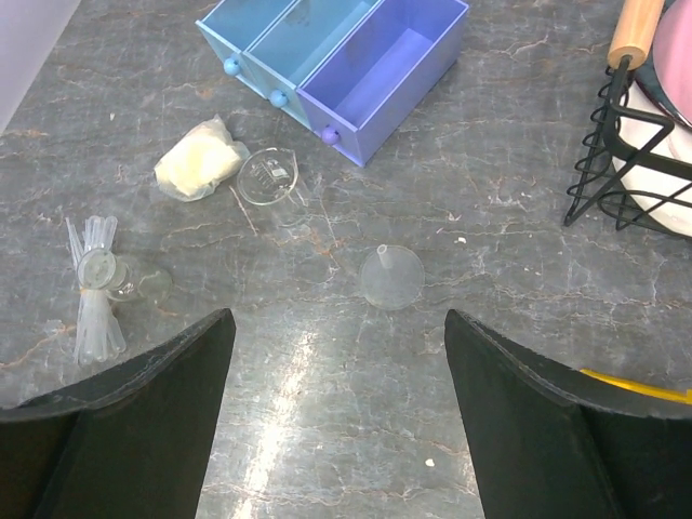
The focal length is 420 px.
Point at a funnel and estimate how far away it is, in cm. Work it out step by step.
Pixel: (391, 277)
Edges: (391, 244), (391, 310)
Span in the image = 310 - 244 = 66 px
Physical span ~ 6.5 cm
Depth = focal length * physical span / span in the image = 420 * 6.5 / 66 = 41.4 cm
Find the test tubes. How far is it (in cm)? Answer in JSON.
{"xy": [92, 314], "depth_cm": 42.0}
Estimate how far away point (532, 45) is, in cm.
45.0
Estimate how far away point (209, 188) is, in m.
0.457
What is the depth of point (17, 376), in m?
0.456
